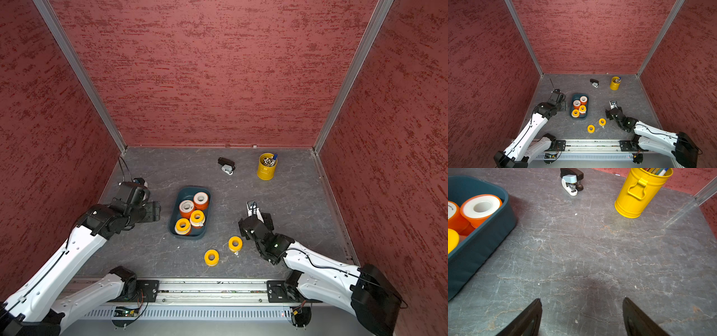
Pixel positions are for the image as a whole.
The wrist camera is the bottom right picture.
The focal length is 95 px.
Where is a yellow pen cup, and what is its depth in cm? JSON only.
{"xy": [637, 194], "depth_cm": 24.0}
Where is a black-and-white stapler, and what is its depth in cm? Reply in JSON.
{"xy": [571, 184], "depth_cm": 30.8}
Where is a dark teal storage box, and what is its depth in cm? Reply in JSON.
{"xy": [477, 249], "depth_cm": 16.4}
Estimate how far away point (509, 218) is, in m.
0.208
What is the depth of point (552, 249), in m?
0.224
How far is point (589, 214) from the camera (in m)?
0.289
